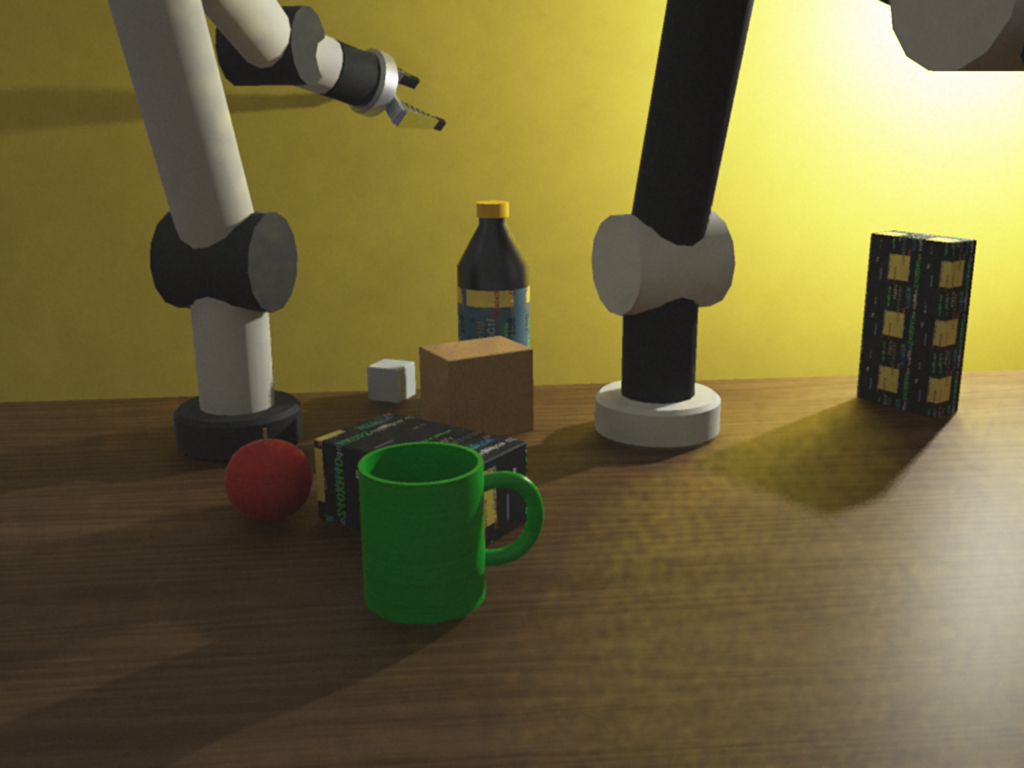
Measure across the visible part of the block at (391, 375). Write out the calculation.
True size ≈ 4.2 cm
Opposite edges: (391, 359), (391, 402)
Size in the image = 402 - 359 = 43 px
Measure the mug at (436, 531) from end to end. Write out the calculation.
True size ≈ 10.7 cm
Opposite edges: (362, 536), (541, 526)
Size in the image = √((541 - 362)² + (536 - 526)²) = 179 px
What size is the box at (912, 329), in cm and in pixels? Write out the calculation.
True size ≈ 16.6 cm
Opposite edges: (904, 409), (924, 233)
Size in the image = √((924 - 904)² + (409 - 233)²) = 177 px
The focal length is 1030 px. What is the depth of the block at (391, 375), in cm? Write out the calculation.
Depth = focal length × true size / size in the image = 1030 × 4.2 / 43 = 100.6 cm
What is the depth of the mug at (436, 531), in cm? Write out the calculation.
Depth = focal length × true size / size in the image = 1030 × 10.7 / 179 = 61.6 cm
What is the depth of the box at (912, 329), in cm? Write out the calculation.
Depth = focal length × true size / size in the image = 1030 × 16.6 / 177 = 96.6 cm
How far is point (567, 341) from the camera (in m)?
1.415
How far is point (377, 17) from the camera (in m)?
1.281
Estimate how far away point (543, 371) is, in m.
1.424
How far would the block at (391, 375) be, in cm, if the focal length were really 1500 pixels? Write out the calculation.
Depth = focal length × true size / size in the image = 1500 × 4.2 / 43 = 146.5 cm
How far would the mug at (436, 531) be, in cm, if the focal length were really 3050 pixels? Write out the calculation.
Depth = focal length × true size / size in the image = 3050 × 10.7 / 179 = 182.3 cm
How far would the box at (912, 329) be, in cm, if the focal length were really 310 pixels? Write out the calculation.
Depth = focal length × true size / size in the image = 310 × 16.6 / 177 = 29.1 cm
